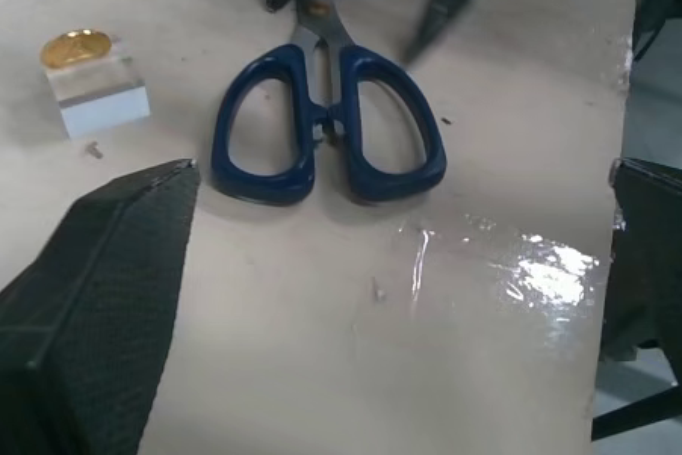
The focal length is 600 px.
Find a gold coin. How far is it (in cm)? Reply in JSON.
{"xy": [76, 46], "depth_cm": 22.0}
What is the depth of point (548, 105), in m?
0.25
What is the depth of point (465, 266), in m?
0.20
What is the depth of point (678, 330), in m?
0.08
